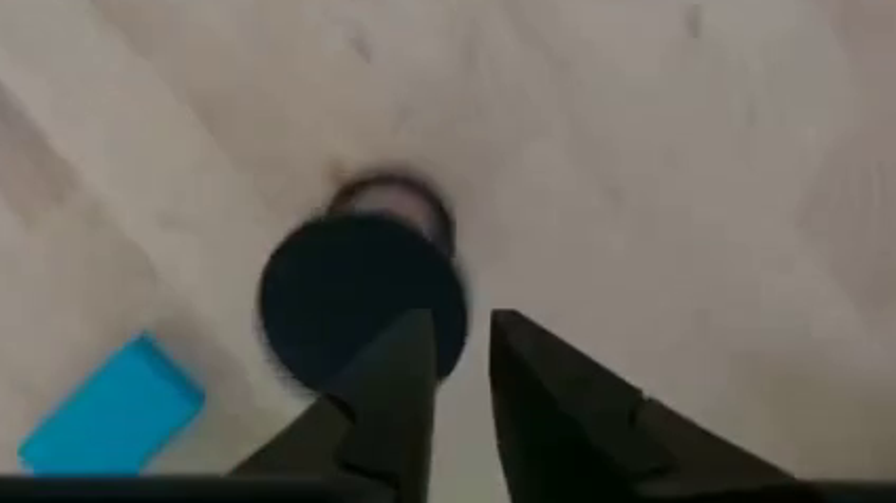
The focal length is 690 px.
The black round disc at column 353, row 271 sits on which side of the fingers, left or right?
left
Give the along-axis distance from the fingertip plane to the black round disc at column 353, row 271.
about 1.6 inches
